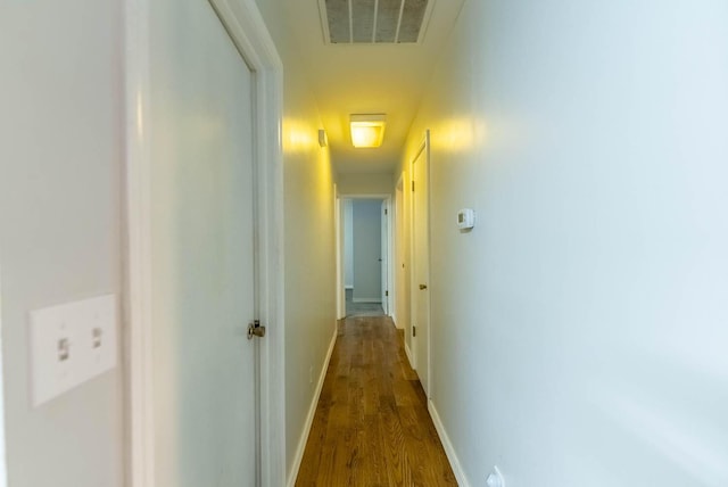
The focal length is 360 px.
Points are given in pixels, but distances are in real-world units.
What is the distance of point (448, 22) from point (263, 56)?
1.04 meters

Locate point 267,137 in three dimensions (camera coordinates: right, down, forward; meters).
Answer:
(-0.39, -0.43, 1.47)

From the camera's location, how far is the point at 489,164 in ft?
4.56

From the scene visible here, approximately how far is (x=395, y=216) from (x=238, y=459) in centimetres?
415

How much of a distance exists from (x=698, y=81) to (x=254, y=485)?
1763 mm

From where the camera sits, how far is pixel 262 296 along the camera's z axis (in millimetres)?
1472

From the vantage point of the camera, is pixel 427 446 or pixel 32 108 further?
pixel 427 446

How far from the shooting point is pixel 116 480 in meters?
0.55

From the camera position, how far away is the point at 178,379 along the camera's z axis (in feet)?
2.65

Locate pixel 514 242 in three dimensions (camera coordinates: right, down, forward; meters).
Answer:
(0.49, 0.00, 1.18)

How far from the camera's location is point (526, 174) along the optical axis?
1.09 m

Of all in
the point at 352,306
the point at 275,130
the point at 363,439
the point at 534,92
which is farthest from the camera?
the point at 352,306

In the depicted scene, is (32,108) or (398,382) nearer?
(32,108)

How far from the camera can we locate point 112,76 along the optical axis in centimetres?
55

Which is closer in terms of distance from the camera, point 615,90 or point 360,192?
point 615,90

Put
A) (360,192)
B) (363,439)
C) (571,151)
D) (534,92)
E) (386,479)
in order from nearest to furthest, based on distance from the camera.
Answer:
(571,151) < (534,92) < (386,479) < (363,439) < (360,192)

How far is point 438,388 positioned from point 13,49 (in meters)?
2.44

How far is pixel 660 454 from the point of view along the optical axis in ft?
2.02

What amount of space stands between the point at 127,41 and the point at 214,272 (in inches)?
24.3

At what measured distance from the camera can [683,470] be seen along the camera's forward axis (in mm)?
578

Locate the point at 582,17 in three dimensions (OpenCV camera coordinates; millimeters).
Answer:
(488, -503, 802)

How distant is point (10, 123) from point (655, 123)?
2.98ft

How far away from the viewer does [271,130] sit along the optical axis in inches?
58.1
